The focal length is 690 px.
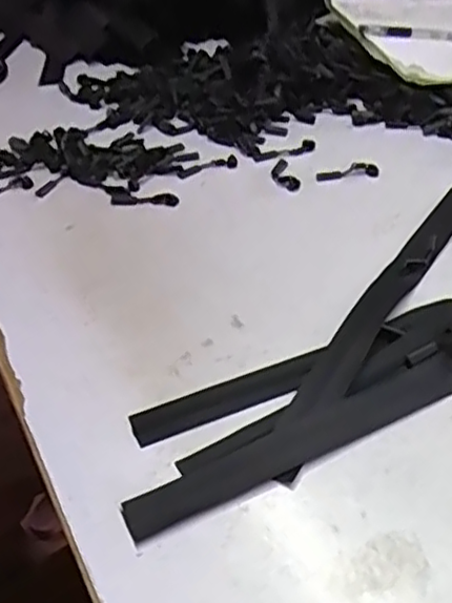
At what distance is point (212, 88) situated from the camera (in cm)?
79.1

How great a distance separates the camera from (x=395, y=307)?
0.517 metres

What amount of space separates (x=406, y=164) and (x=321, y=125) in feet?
0.381

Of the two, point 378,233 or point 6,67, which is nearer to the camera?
point 378,233

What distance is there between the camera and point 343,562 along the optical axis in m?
0.369

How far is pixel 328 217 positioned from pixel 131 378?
0.799 ft

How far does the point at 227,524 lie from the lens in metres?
0.395

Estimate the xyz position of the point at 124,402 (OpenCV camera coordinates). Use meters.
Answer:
(-0.070, 0.070, 0.478)

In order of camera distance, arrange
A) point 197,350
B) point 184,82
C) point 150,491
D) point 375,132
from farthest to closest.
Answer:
point 184,82
point 375,132
point 197,350
point 150,491

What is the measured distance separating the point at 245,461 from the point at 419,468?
4.32 inches

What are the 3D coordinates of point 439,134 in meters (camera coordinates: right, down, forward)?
(0.217, -0.167, 0.716)

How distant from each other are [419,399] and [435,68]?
1.416ft

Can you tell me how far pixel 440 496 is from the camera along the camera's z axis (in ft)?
1.303

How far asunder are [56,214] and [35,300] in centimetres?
12.1

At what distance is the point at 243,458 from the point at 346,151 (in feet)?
1.281

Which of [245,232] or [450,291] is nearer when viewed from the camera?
[450,291]

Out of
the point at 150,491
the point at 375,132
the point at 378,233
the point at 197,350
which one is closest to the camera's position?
the point at 150,491

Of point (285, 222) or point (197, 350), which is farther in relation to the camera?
point (285, 222)

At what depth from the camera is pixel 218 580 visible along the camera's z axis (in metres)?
0.370

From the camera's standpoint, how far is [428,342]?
477 millimetres

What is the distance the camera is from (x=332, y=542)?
37.9cm

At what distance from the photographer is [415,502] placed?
39.6 centimetres

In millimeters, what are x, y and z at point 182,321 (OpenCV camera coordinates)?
(-33, 16, 535)
